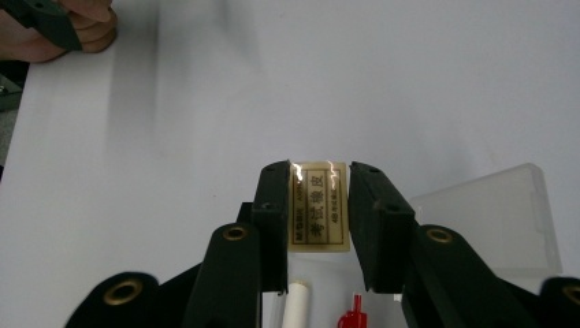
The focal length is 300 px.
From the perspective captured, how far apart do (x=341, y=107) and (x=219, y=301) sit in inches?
7.94

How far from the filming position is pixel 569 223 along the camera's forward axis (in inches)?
7.39

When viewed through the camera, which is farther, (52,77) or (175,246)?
(52,77)

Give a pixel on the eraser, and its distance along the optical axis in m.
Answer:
(319, 208), 0.088 m

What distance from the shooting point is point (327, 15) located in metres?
0.273

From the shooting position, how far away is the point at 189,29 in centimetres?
27.6

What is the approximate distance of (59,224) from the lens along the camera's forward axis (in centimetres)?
20.8

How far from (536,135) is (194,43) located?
0.933 ft

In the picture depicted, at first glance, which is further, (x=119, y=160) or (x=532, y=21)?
(x=532, y=21)

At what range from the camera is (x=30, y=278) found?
19.5 cm

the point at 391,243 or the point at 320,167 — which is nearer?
the point at 391,243

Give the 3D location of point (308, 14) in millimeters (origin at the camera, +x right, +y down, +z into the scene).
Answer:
(17, -139, 275)

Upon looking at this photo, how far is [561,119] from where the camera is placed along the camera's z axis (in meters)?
0.217

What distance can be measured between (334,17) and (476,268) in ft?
0.868

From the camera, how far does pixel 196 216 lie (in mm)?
204

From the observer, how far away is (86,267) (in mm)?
195

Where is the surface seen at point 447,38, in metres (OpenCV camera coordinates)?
(0.136, -0.108, 0.254)

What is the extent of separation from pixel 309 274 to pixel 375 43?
0.198m
